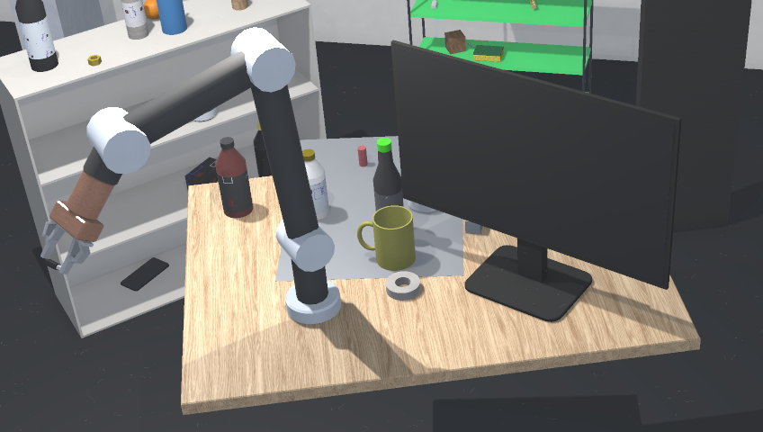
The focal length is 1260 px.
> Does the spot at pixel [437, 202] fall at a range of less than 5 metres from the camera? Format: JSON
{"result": true}
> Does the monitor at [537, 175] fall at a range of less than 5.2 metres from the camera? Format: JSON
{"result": true}
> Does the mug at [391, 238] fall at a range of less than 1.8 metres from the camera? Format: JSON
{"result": false}
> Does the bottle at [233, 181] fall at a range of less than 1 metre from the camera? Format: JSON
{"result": false}
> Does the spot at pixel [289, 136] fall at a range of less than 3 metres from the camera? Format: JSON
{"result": true}
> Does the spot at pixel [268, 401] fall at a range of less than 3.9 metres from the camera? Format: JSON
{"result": true}
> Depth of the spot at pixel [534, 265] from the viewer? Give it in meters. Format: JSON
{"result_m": 2.53}
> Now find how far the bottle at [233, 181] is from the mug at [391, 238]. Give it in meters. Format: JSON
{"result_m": 0.41}
